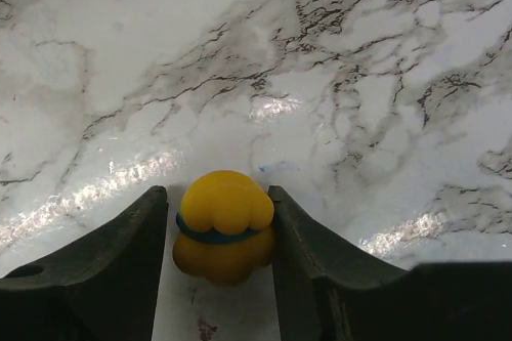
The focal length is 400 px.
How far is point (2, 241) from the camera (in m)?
0.157
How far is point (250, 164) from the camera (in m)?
0.155
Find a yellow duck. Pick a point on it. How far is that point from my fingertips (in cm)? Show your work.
Where the fingertips would meet: at (216, 198), depth: about 14.9 cm
Yellow duck: at (224, 241), depth: about 11.9 cm
Ahead = object depth - fingertip depth = 11.9 - 14.9 = -3.0 cm
Right of the fingertips: about 0.4 cm
Down from the fingertips: about 0.9 cm
Straight-line distance = sqrt(ahead^2 + right^2 + down^2) = sqrt((-3.0)^2 + 0.4^2 + 0.9^2) = 3.2 cm
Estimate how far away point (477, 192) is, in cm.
15.0
